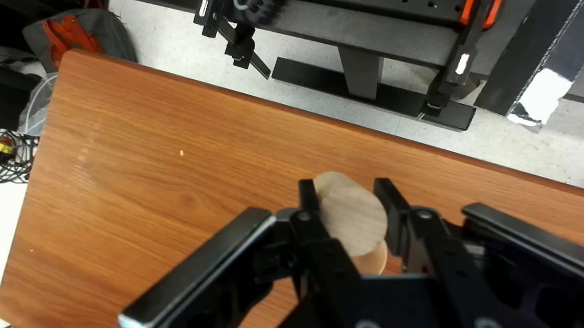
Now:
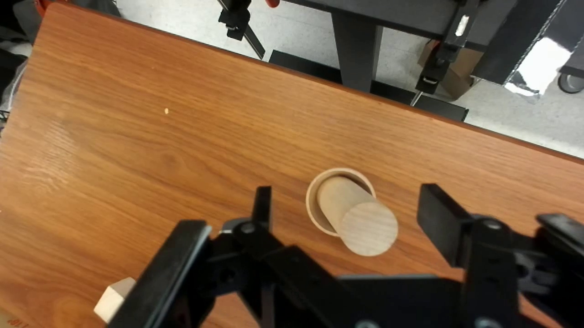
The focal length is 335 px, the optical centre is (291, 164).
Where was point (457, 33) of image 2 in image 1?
[458, 71]
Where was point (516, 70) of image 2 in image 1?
[518, 101]
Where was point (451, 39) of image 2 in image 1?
[452, 78]
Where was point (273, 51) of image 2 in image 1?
[277, 58]
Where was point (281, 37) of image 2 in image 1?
[284, 43]
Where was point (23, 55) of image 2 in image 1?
[34, 75]
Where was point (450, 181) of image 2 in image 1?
[456, 215]
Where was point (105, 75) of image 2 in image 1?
[122, 120]
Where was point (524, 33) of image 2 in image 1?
[524, 64]
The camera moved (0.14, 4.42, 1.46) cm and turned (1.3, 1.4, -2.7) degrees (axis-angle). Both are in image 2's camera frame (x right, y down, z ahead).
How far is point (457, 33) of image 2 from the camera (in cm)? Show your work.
Same point in image 1: (458, 71)
Lens distortion: small
Corrected for the turn = (458, 71) rotated by (-1.3, -1.4, 2.7) degrees = (451, 88)
Disparity in y = 88 − 33 = 55 px
Pixels from centre = 88 − 164 = -76 px
Depth = (focal length × move down − pixels from centre × move ahead) / disparity = (335 × 4.42 − (-76) × 1.46) / 55 = (1480.7 − (-110.96)) / 55 = 1591.66 / 55 = 28.9 cm
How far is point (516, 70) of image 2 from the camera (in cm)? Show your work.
Same point in image 1: (518, 101)
Lens distortion: small
Corrected for the turn = (518, 101) rotated by (-1.3, -1.4, 2.7) degrees = (508, 120)
Disparity in y = 120 − 70 = 50 px
Pixels from centre = 120 − 164 = -44 px
Depth = (focal length × move down − pixels from centre × move ahead) / disparity = (335 × 4.42 − (-44) × 1.46) / 50 = (1480.7 − (-64.24)) / 50 = 1544.94 / 50 = 30.9 cm
